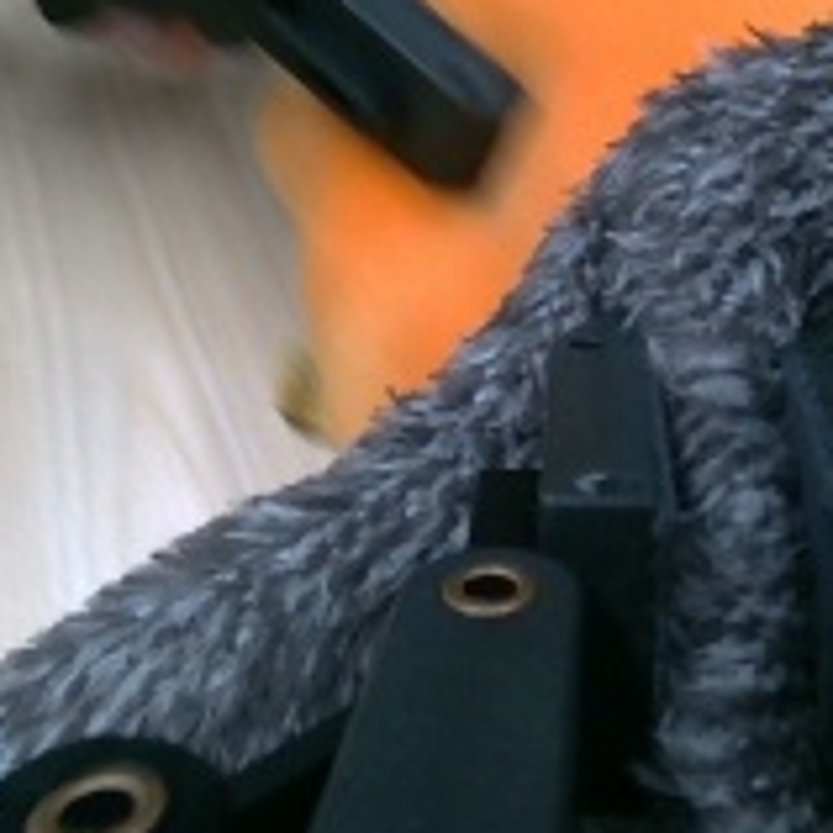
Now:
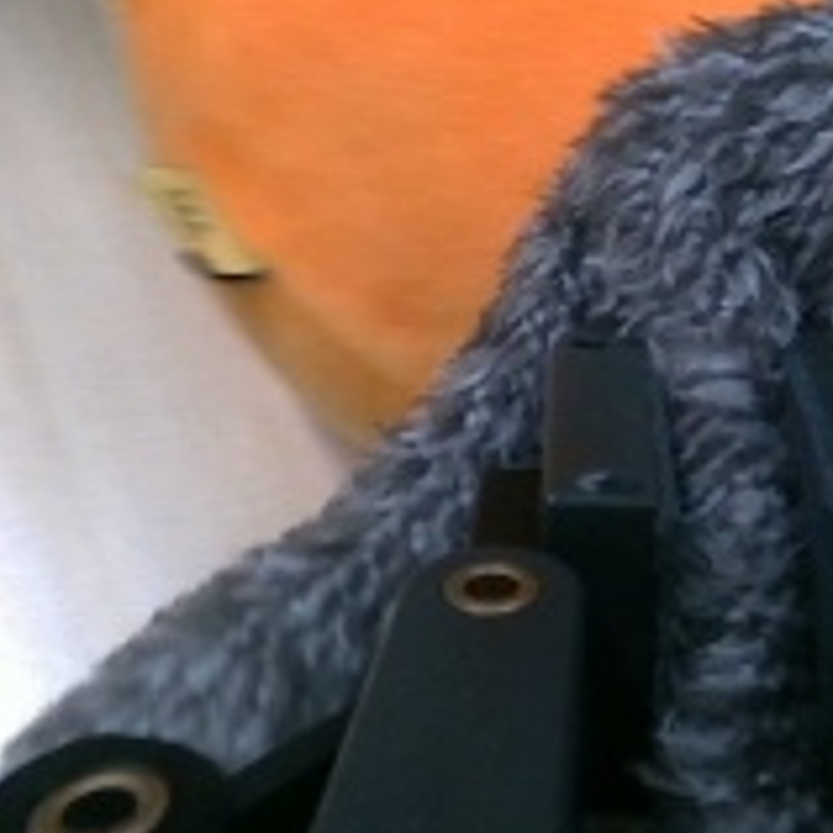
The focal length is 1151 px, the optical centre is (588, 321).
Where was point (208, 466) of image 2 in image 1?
hidden
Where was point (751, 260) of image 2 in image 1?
moved
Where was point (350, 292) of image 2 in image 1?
hidden
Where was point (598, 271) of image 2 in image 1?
moved
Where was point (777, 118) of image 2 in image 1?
moved
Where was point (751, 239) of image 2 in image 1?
moved
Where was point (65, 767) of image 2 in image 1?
on the gripper
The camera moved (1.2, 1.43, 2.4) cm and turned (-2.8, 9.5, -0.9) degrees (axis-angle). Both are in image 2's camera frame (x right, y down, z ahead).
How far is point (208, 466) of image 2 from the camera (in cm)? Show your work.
Match in image 1: hidden, so can't triangulate
Depth by eye ≈ 17.4 cm
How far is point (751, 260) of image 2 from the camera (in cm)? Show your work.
Match in image 1: it moved, so can't triangulate
Depth by eye ≈ 9.1 cm
